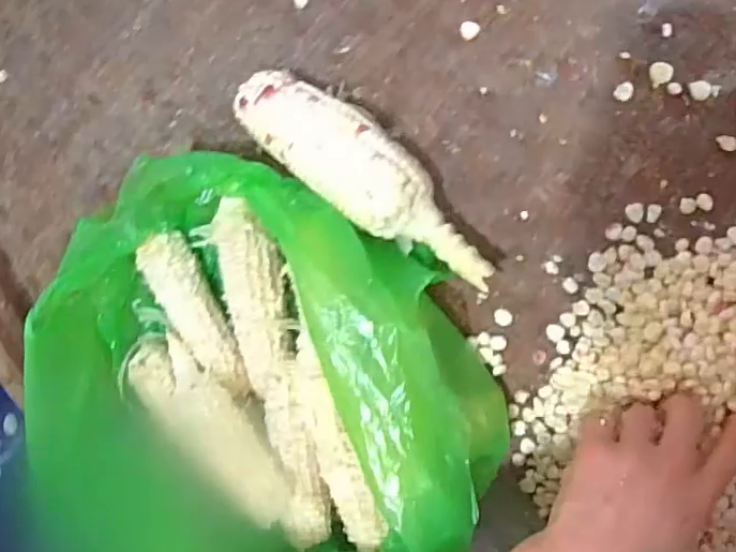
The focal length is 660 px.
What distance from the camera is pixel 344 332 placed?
315mm

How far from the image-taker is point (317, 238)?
34.4 centimetres

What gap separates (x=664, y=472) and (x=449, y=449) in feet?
0.358

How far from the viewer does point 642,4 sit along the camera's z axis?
29.6 cm

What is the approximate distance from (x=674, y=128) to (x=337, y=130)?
17.6cm

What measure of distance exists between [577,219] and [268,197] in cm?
16.5

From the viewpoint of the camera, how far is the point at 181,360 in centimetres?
41.5

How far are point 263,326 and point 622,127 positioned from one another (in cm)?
23.4

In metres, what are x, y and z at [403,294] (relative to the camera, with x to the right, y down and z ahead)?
(0.018, 0.009, 0.332)

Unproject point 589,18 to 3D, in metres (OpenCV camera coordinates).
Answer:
(0.105, -0.138, 0.310)

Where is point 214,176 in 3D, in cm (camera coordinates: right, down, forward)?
(-8.8, -5.6, 35.9)

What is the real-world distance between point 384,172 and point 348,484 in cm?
17.0

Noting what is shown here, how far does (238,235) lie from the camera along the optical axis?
38.6 centimetres

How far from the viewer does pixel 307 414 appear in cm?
35.9

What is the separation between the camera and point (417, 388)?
1.038ft

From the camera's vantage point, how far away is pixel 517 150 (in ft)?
1.139

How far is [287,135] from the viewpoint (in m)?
0.352
